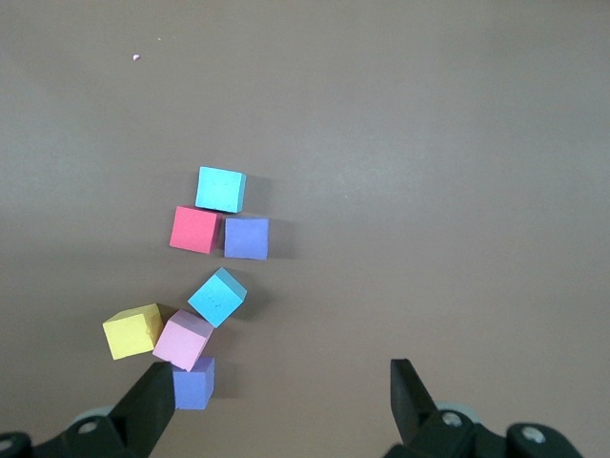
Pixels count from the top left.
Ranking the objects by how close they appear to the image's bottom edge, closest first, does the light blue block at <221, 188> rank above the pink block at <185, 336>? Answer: No.
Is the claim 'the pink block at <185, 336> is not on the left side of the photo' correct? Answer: No.
